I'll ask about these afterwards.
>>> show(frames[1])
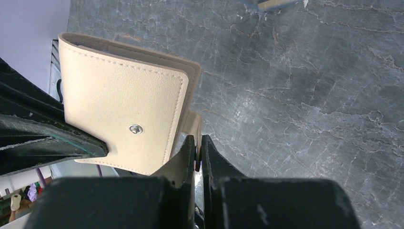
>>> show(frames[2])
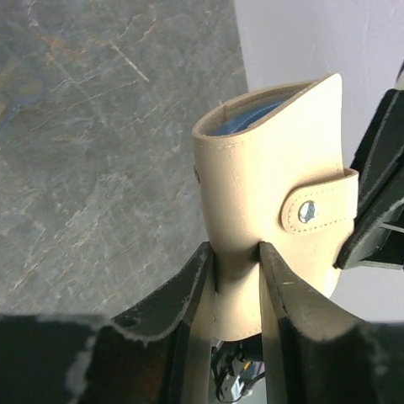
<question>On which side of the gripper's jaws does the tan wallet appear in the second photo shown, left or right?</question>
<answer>right</answer>
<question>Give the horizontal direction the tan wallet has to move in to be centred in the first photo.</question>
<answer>right</answer>
